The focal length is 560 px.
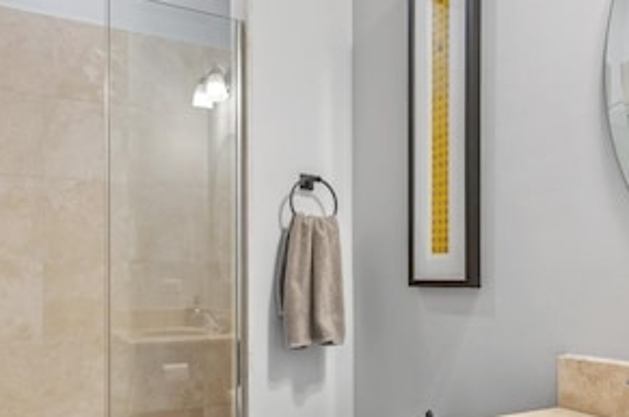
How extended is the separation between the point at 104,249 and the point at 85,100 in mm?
594

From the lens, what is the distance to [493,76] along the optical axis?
4.62 feet

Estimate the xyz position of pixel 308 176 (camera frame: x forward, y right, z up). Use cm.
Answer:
(182, -2, 9)

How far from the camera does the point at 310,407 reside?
1.75 m

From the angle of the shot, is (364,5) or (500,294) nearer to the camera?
(500,294)

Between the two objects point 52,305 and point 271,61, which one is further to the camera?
point 52,305

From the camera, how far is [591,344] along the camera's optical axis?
3.60 ft

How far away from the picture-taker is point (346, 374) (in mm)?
1829

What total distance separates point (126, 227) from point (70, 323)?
563mm

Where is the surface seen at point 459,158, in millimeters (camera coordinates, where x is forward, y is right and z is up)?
(1460, 365, 115)

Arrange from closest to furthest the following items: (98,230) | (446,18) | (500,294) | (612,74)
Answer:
(612,74) < (500,294) < (446,18) < (98,230)

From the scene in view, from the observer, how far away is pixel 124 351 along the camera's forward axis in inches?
73.5

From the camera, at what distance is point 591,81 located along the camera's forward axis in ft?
3.86

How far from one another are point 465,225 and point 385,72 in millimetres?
624

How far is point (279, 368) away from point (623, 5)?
127 centimetres

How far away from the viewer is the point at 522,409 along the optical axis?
124cm

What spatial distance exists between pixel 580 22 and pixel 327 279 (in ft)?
3.03

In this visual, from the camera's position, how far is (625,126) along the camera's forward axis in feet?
3.58

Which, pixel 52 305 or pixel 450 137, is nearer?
pixel 450 137

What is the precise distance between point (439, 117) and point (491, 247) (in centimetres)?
39

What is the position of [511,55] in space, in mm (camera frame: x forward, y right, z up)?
(1366, 452, 341)

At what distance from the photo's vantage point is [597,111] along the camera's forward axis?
116 cm

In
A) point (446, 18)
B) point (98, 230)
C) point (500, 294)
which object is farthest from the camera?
point (98, 230)
